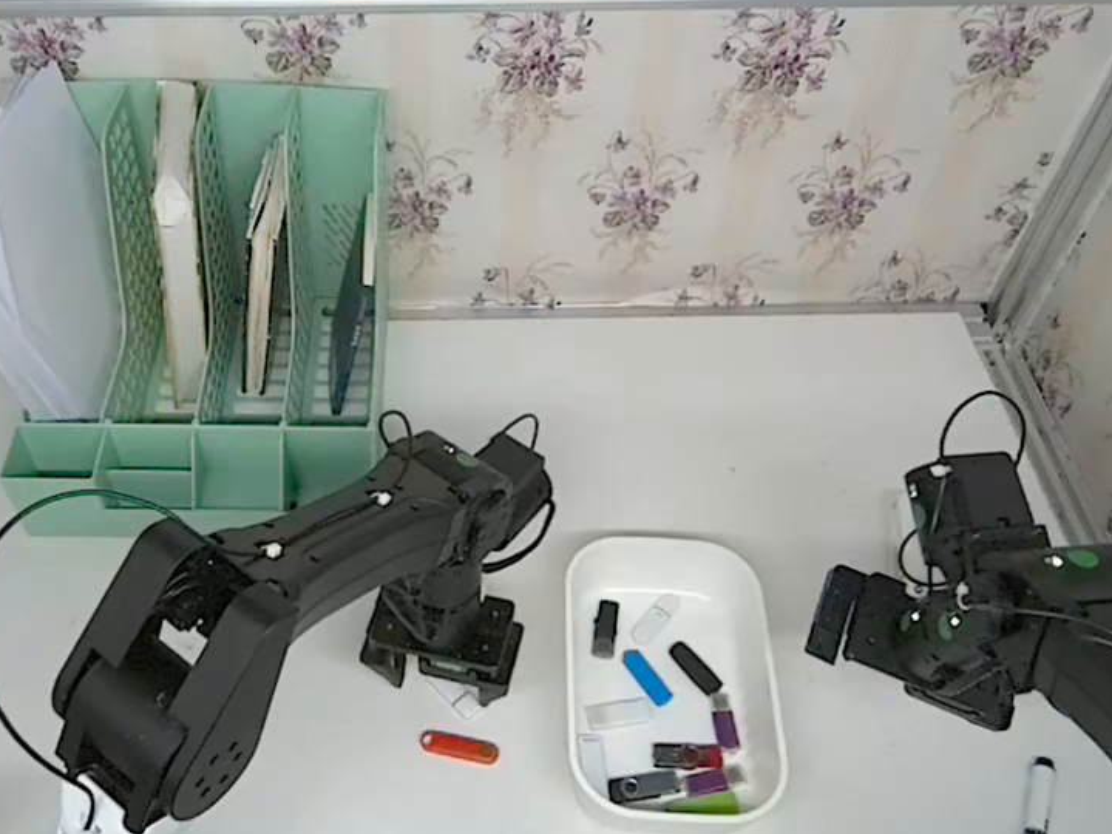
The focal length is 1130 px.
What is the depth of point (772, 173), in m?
1.162
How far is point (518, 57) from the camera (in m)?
1.059
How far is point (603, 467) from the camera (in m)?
1.105
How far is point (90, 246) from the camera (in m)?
1.068
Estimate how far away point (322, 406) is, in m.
1.146
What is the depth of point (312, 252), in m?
1.204
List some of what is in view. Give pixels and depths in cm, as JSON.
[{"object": "beige notebook in organizer", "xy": [264, 291], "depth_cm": 104.4}, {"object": "white book in organizer", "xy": [175, 201], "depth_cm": 94.1}, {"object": "white paper stack", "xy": [11, 229], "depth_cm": 96.5}]
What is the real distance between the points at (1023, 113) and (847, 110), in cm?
17.0
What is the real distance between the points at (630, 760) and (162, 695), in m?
0.478
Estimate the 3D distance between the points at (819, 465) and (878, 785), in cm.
33.7
